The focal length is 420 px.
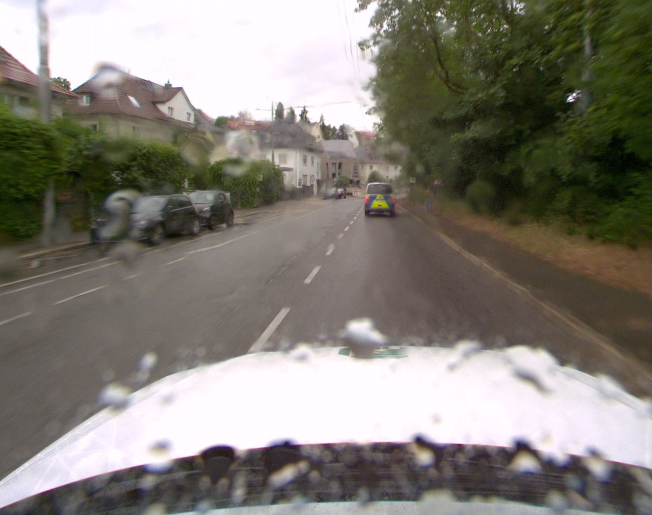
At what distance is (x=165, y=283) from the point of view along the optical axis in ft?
25.1

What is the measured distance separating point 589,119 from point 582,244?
3229 millimetres

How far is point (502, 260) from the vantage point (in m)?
8.03

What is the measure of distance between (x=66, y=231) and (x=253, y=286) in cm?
1065

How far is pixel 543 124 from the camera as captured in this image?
14.0m

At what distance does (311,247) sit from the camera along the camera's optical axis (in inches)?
458

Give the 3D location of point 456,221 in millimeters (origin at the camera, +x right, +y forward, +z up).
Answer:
(5672, 17581, 1505)

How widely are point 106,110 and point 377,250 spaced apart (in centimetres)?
3084

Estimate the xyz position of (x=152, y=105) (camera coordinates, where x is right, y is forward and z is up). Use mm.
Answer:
(-16009, 39156, 14065)

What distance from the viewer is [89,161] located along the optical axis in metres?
15.4

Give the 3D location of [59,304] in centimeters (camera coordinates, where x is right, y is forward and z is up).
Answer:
(-371, 651, -59)

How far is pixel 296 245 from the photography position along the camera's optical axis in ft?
39.4

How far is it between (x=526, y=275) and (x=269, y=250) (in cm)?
648

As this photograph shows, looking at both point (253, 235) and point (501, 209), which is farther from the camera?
point (501, 209)

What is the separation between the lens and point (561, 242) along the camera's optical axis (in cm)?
982

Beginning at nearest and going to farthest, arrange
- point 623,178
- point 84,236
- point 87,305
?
point 87,305, point 623,178, point 84,236

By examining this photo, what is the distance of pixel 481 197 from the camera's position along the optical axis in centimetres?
2054

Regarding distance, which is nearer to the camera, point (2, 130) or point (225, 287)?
point (225, 287)

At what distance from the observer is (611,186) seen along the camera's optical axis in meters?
9.60

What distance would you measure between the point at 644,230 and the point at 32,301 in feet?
35.4

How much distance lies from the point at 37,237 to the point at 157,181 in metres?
6.67

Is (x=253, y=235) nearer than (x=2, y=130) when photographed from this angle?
No

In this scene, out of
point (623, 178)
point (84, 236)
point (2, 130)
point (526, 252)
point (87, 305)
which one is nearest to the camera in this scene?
point (87, 305)
